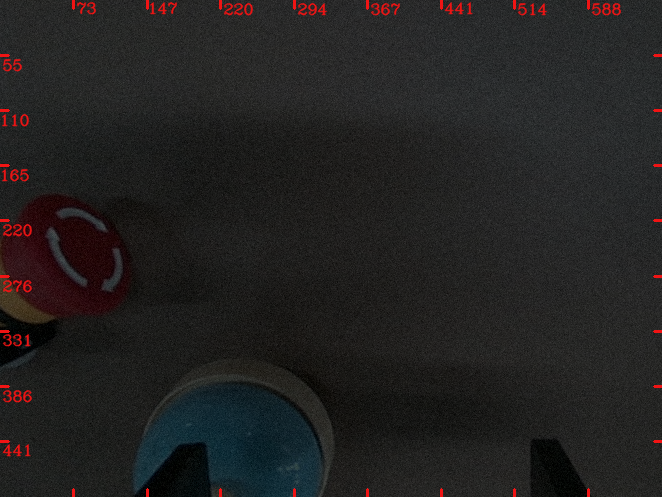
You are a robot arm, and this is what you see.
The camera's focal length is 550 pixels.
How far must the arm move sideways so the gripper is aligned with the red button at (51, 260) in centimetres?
Roughly 8.7 centimetres left for the red button at (51, 260).
